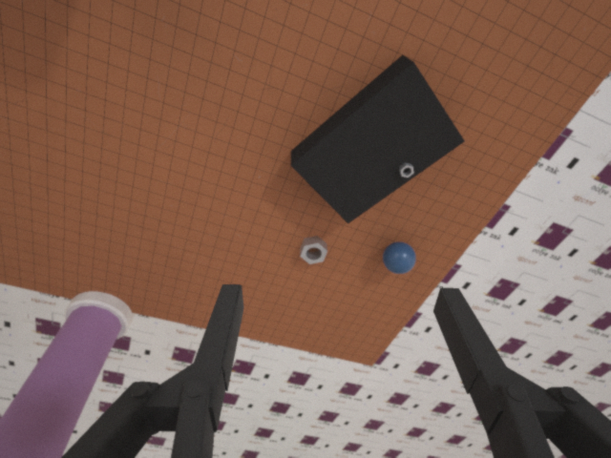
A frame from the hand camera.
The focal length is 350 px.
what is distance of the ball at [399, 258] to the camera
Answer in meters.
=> 0.451 m.
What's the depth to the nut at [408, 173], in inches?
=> 14.7 in.
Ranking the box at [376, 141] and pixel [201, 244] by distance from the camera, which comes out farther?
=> Pixel [201, 244].
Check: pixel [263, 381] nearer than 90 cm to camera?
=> No.
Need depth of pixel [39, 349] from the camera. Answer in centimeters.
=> 185.0 cm.
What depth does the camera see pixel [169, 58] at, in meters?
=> 0.348 m.
